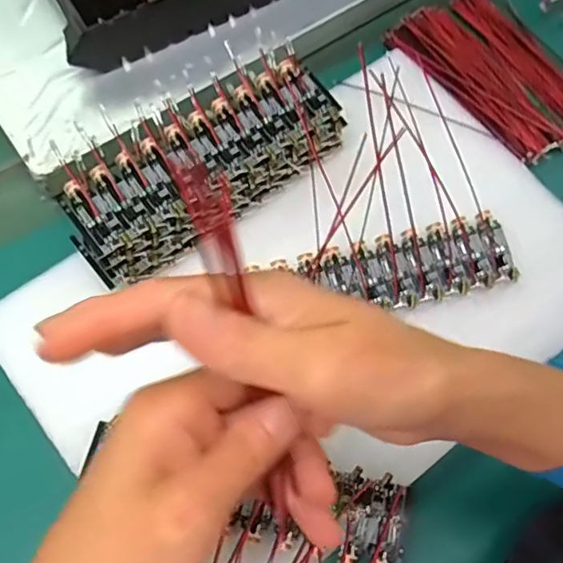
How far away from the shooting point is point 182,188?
32.2 centimetres

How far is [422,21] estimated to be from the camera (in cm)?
40.5

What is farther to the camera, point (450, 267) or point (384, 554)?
point (450, 267)

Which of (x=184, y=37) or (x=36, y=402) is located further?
(x=184, y=37)

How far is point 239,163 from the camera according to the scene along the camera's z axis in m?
0.329

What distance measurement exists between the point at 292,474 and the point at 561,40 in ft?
1.215

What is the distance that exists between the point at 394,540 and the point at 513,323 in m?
0.137

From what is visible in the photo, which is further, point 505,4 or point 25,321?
point 505,4

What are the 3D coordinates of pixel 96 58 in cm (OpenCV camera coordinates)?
(-11.1, -13.3, 36.5)

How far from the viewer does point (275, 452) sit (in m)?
0.180

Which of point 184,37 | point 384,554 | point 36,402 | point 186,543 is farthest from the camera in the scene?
point 184,37

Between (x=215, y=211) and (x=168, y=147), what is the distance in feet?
0.142

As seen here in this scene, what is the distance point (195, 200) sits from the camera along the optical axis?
0.322 m

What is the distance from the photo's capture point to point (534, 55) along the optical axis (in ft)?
1.314

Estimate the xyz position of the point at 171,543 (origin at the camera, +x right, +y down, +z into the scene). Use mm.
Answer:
(-30, 73, 151)

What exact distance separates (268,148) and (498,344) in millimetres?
171

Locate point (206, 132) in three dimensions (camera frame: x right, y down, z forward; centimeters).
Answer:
(-4.2, -8.3, 33.6)

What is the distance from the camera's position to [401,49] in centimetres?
40.2

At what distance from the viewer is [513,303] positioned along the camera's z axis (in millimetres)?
313

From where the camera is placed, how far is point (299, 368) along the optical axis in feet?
0.510

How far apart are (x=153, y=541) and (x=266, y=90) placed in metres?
0.270

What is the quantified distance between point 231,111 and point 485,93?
172 millimetres

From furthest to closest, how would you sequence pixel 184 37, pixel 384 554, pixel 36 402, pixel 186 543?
1. pixel 184 37
2. pixel 36 402
3. pixel 384 554
4. pixel 186 543
